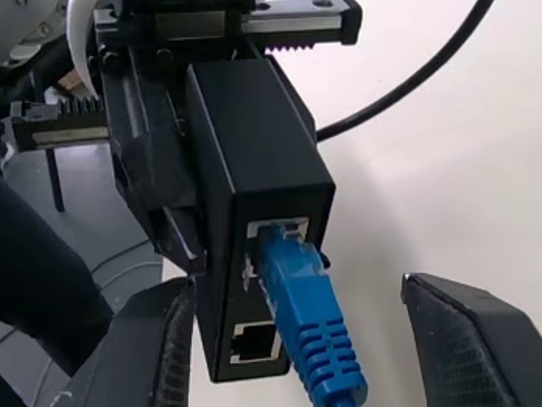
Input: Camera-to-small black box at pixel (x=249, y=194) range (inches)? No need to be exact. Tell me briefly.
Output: It's about 4 inches away.
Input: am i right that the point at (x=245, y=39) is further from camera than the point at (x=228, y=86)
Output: yes
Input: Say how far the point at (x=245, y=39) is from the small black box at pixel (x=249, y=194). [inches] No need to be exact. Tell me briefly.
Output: About 3 inches apart.
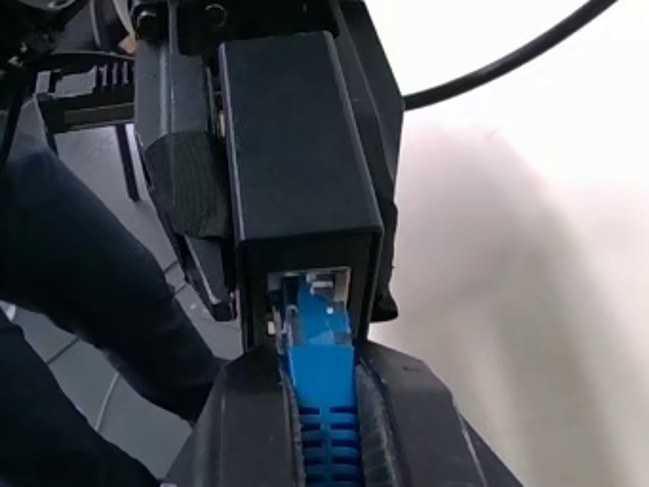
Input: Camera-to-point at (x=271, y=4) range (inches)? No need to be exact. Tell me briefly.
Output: It's about 6 inches away.
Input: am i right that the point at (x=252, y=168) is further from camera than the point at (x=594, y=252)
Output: no
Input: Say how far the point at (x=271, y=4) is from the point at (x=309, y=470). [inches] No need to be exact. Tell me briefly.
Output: About 4 inches apart.
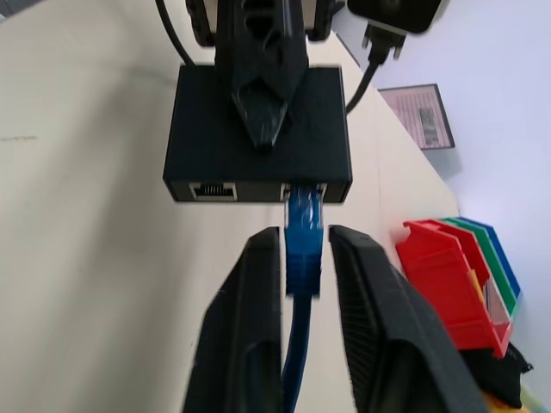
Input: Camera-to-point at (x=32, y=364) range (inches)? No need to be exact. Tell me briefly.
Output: It's about 5 inches away.
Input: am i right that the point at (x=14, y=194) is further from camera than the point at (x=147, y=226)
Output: no
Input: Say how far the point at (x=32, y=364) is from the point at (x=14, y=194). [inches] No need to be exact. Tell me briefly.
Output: About 3 inches apart.
